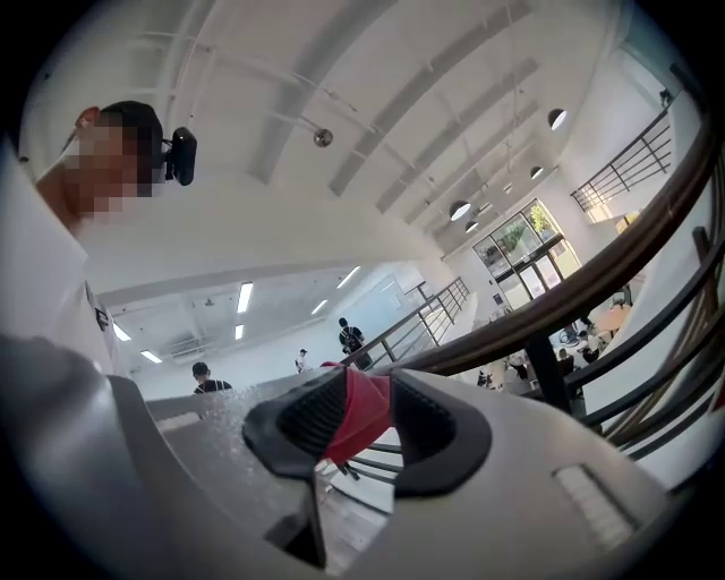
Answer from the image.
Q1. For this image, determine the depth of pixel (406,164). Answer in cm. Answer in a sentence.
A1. The depth of pixel (406,164) is 284.8 centimeters.

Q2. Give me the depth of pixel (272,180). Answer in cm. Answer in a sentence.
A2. The estimated depth of pixel (272,180) from the camera is 180.4 centimeters.

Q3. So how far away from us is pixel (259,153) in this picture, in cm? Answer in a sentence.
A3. The distance from the camera to pixel (259,153) is 147.6 centimeters.

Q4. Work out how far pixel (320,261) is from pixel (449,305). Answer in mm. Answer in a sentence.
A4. As the crow flies, pixel (320,261) to pixel (449,305) is 3510 millimeters.

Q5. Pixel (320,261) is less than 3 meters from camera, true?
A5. Yes

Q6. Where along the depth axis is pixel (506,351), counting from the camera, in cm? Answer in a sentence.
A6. Pixel (506,351) has a depth from the camera of 26.6 centimeters.

